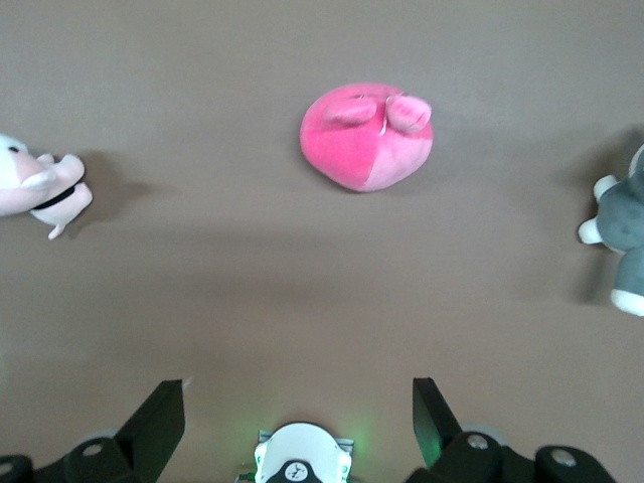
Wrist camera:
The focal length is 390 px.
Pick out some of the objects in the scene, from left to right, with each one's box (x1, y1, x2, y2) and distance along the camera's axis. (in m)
- white plush toy: [0, 134, 93, 239]; 0.612 m
- pink plush toy: [300, 84, 433, 191]; 0.497 m

